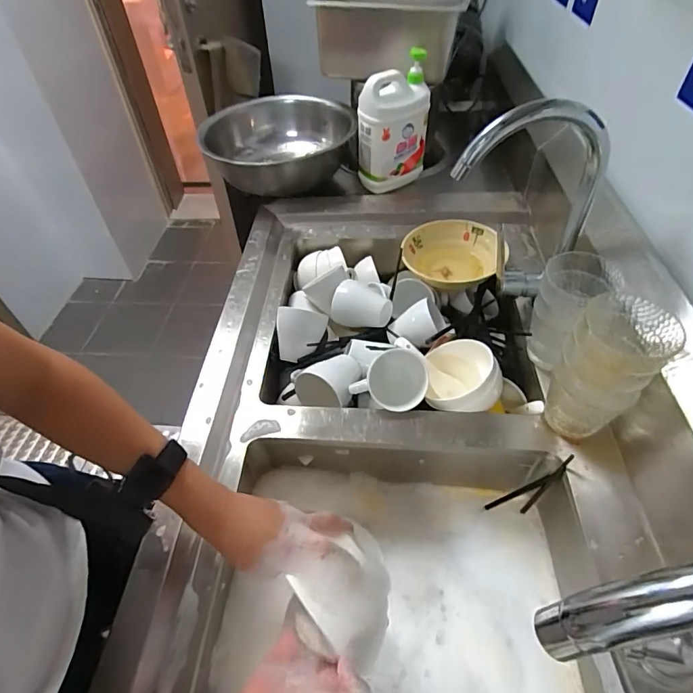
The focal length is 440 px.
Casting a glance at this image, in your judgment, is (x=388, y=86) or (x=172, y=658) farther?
(x=388, y=86)

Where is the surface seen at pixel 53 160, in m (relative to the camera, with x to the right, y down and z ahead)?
(-1.119, -0.714, 1.583)

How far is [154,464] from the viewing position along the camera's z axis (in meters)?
0.396

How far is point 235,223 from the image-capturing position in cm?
154.7

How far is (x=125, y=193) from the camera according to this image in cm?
213.6

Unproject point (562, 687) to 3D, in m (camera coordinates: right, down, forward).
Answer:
(0.241, 0.380, 0.524)

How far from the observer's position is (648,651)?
393 mm

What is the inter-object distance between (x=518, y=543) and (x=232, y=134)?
1.005 meters

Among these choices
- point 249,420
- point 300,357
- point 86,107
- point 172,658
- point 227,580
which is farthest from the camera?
point 86,107

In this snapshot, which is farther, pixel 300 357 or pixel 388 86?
pixel 388 86

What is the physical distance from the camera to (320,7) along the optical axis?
846mm

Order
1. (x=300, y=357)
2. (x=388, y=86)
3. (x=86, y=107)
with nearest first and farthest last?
(x=300, y=357)
(x=388, y=86)
(x=86, y=107)

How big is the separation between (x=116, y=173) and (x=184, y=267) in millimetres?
606

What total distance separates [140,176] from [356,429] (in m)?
2.101

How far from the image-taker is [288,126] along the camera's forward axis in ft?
3.448

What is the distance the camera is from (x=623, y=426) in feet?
1.903

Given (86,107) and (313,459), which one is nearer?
(313,459)

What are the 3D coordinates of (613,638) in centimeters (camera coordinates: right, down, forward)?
(11.6, 12.7, 20.4)

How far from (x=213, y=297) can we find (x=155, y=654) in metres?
1.631

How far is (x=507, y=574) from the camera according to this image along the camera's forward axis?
1.948 feet

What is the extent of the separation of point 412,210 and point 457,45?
0.522m

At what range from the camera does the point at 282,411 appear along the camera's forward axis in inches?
24.20

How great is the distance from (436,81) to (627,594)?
3.204 ft
